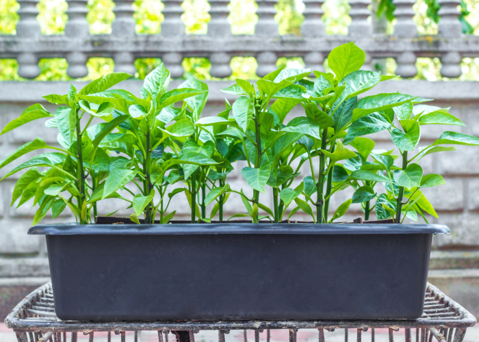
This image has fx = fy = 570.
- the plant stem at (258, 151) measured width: 6 mm
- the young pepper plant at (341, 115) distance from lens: 830 mm
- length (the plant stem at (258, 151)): 172 mm
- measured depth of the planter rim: 780 mm
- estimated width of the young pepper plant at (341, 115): 160 mm
